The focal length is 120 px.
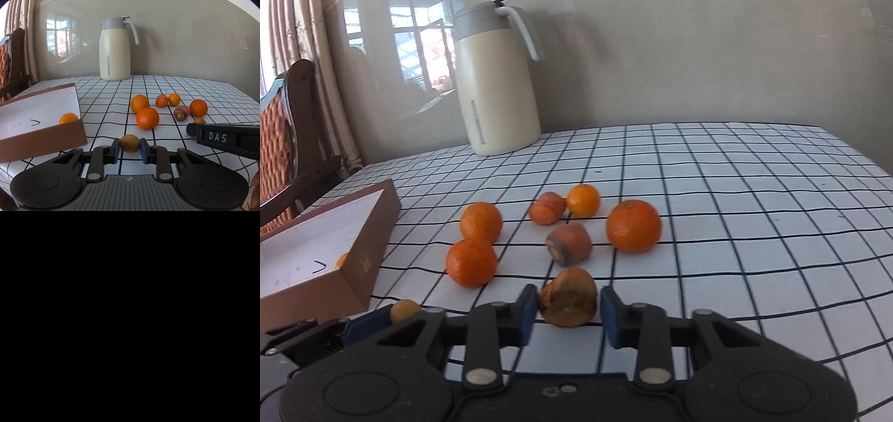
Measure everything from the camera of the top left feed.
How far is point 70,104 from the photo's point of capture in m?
0.296

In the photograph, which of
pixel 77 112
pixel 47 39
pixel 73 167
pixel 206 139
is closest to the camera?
pixel 73 167

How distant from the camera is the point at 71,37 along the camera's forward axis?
51.7cm

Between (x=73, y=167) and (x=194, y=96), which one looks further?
(x=194, y=96)

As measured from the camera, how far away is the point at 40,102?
28.6 cm

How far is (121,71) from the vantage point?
18.59 inches

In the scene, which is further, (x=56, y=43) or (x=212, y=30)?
(x=56, y=43)

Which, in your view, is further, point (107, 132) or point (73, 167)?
point (107, 132)

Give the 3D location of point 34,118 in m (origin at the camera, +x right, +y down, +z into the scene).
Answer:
(-0.240, 0.015, 0.234)

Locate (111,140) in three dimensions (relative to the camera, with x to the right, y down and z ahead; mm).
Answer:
(-30, 44, 187)

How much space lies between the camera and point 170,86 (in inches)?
16.82

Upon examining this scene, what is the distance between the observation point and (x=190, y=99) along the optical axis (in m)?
0.328

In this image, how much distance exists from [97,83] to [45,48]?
0.487 m

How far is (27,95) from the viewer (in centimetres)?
25.9

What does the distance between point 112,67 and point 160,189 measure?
463mm

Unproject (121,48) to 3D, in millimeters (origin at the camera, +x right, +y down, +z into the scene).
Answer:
(-33, -251, 431)

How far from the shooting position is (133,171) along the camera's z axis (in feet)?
0.450

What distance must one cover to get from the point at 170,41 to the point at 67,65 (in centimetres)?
57.2

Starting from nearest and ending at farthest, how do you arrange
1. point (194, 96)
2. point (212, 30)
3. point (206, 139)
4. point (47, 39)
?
point (206, 139)
point (194, 96)
point (212, 30)
point (47, 39)

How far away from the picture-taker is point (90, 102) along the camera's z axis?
31.3 cm

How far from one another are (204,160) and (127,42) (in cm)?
49.0

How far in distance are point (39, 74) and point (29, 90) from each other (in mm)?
237

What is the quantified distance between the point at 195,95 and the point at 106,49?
367mm
